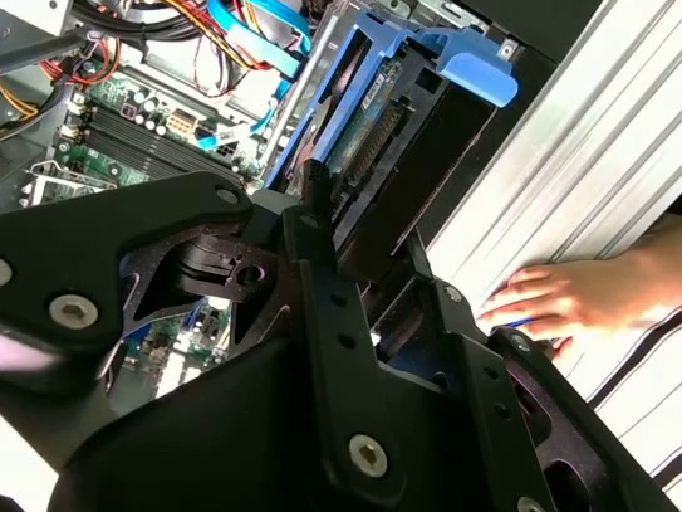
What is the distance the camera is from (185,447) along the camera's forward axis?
0.204 feet

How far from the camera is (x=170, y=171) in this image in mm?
406

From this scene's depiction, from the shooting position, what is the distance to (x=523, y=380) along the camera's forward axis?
0.115 m

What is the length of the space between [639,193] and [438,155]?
0.432m

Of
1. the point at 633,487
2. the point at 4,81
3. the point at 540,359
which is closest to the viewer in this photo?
the point at 633,487

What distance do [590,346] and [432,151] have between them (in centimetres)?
44.5

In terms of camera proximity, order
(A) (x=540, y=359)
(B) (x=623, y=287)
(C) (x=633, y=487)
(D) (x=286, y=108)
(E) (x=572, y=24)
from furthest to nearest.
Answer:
(B) (x=623, y=287), (D) (x=286, y=108), (E) (x=572, y=24), (A) (x=540, y=359), (C) (x=633, y=487)

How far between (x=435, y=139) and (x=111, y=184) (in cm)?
36.6

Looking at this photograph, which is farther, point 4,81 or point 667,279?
point 667,279

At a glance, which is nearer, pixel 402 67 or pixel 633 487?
pixel 633 487

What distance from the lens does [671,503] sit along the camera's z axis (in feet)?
0.305

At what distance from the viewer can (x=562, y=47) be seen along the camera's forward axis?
234mm

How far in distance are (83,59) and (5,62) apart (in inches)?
4.31

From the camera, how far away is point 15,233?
0.072 m

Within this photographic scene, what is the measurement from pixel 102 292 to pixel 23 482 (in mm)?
26

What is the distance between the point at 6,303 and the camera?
0.203 feet

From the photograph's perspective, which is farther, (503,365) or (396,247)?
(396,247)

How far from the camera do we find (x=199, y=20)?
30.3 centimetres

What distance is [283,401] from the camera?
0.076m

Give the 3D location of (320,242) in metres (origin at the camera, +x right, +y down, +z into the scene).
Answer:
(-0.004, -0.003, 0.109)

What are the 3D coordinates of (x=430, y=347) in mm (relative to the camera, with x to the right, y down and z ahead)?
(20, 20, 111)

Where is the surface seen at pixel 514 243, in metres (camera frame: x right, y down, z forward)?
(0.168, -0.012, 0.489)

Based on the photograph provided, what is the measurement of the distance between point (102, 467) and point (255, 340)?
0.050 m
